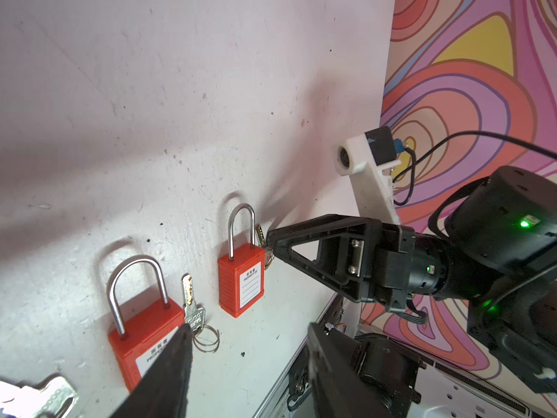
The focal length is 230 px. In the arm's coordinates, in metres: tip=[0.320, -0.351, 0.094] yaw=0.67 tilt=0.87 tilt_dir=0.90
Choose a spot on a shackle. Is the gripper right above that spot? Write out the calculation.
Shackle: at (139, 258)
Going straight down, the gripper lands at: (156, 274)
Error right in the picture ≈ -0.009 m
Error up in the picture ≈ 0.014 m
Picture right, in the arm's axes = (cos(yaw), sin(yaw)) = (cos(0.67), sin(0.67)) = (0.784, 0.621)
Picture up, in the arm's axes = (-sin(yaw), cos(yaw)) = (-0.621, 0.784)
Move = error right × picture right + error up × picture up = -0.009 × (0.784, 0.621) + 0.014 × (-0.621, 0.784) = (-0.016, 0.005) m
Goal = tip + move = (0.320, -0.351) + (-0.016, 0.005) = (0.304, -0.346) m
Length of the move = √((-0.016)² + 0.005²) = 0.017 m
Lined up (within 0.02 m)? 0.017 < 0.02, so yes
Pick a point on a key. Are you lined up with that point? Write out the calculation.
Key: at (195, 312)
Going straight down, the gripper lands at: (156, 274)
Error right in the picture ≈ 0.031 m
Error up in the picture ≈ -0.050 m
Picture right, in the arm's axes = (cos(yaw), sin(yaw)) = (cos(0.67), sin(0.67)) = (0.784, 0.621)
Picture up, in the arm's axes = (-sin(yaw), cos(yaw)) = (-0.621, 0.784)
Move = error right × picture right + error up × picture up = 0.031 × (0.784, 0.621) + (-0.050) × (-0.621, 0.784) = (0.055, -0.020) m
Goal = tip + move = (0.320, -0.351) + (0.055, -0.020) = (0.375, -0.371) m
Length of the move = √(0.055² + (-0.020)²) = 0.059 m
Lined up (within 0.02 m)? 0.059 ≥ 0.02, so no
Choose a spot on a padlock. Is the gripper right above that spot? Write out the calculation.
Padlock: at (241, 264)
Going straight down, the gripper lands at: (156, 274)
Error right in the picture ≈ 0.065 m
Error up in the picture ≈ -0.020 m (as if seen from straight overhead; perspective puts the point's pixel above the landing spot)
Picture right, in the arm's axes = (cos(yaw), sin(yaw)) = (cos(0.67), sin(0.67)) = (0.784, 0.621)
Picture up, in the arm's axes = (-sin(yaw), cos(yaw)) = (-0.621, 0.784)
Move = error right × picture right + error up × picture up = 0.065 × (0.784, 0.621) + (-0.020) × (-0.621, 0.784) = (0.063, 0.025) m
Goal = tip + move = (0.320, -0.351) + (0.063, 0.025) = (0.383, -0.326) m
Length of the move = √(0.063² + 0.025²) = 0.068 m
Lined up (within 0.02 m)? 0.068 ≥ 0.02, so no
